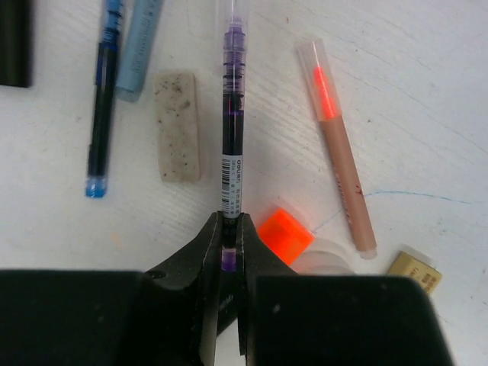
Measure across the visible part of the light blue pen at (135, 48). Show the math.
Physical size ≈ 1.2 cm
Edges: (125, 46), (150, 52)
Size in pixels = √((150 − 125)² + (52 − 46)²) = 26 px
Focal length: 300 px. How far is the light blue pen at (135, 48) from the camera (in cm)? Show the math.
Depth = focal length × physical size / size in pixels = 300 × 1.2 / 26 = 13.8 cm
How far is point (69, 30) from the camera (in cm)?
14.8
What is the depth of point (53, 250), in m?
0.17
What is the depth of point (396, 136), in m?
0.16
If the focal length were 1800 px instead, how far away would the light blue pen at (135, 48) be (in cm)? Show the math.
Depth = focal length × physical size / size in pixels = 1800 × 1.2 / 26 = 83.1 cm
